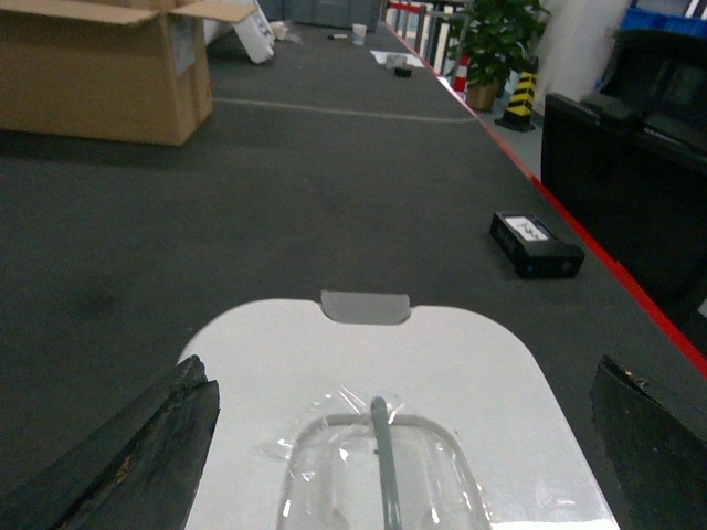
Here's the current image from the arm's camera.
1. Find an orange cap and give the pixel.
I can't spot any orange cap.
2. The surface at (x=189, y=222) and the surface at (x=302, y=331): distance?
487 millimetres
3. Please report the distance between the lens and the lid seen at (x=463, y=366).
290 millimetres
